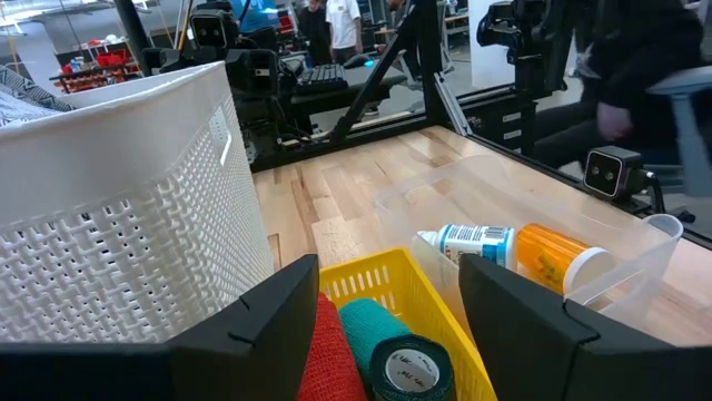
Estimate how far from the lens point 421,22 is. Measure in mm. 708 millimetres
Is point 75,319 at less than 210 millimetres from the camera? Yep
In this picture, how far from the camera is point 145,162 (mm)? 112 millimetres
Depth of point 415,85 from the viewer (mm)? 836 millimetres
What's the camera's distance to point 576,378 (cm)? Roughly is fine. 6 centimetres
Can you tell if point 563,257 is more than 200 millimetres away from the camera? Yep
